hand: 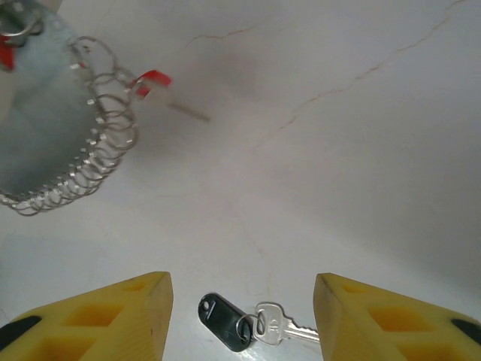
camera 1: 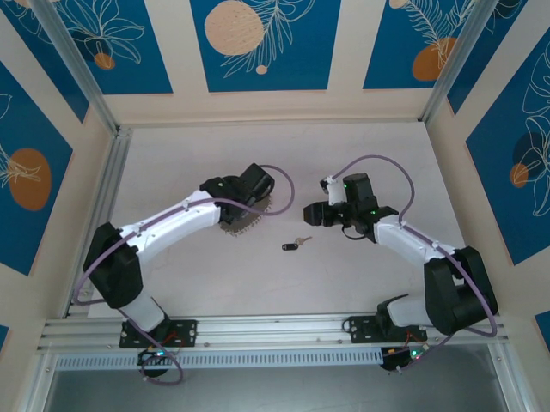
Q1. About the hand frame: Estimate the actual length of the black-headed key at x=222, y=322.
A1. 48 mm

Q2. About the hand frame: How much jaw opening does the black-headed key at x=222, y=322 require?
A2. 25 mm

